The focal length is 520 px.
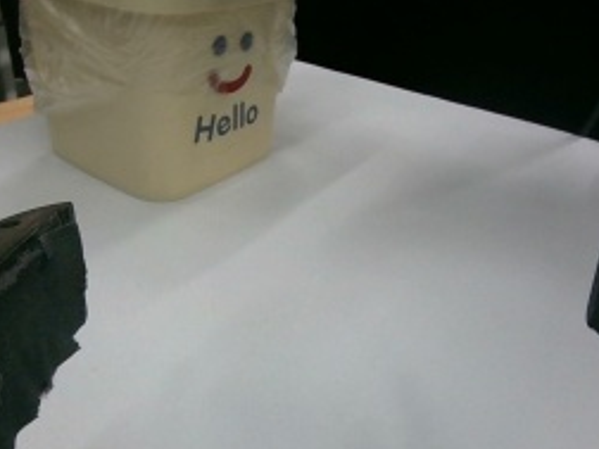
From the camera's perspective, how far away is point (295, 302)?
29.3 centimetres

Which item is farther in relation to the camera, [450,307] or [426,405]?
[450,307]

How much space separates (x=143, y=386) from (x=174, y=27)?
20.3 cm

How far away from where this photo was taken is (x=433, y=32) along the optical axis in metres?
0.655

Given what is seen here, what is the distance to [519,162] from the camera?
0.496 metres

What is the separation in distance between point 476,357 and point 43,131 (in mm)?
387

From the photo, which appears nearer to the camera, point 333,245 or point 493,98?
point 333,245

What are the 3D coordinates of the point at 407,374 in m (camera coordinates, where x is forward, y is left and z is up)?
(0.257, -0.053, -0.073)

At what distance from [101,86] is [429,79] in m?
0.471

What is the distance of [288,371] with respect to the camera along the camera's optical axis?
0.249 metres

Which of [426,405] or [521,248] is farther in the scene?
[521,248]

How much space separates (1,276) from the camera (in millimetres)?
70

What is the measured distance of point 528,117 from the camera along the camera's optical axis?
0.630 m

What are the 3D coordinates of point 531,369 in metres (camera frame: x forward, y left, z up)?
(0.269, -0.119, -0.074)

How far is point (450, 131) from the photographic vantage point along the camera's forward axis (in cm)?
54.6

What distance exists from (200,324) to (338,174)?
0.205 m

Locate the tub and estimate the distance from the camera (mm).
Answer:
[158, 65], 313 mm

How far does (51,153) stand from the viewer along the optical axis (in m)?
0.410
